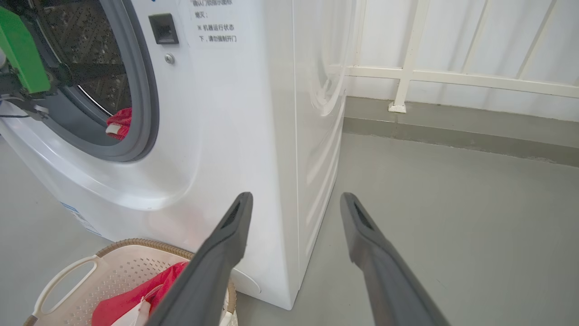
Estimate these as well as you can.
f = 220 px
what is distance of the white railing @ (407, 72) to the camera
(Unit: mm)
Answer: The depth is 949 mm.
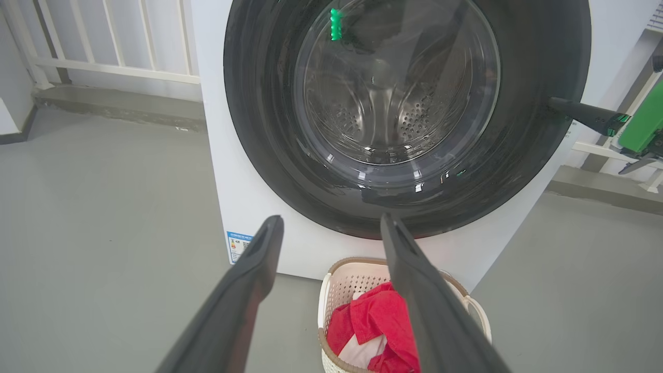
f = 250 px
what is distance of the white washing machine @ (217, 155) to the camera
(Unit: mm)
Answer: The depth is 494 mm.
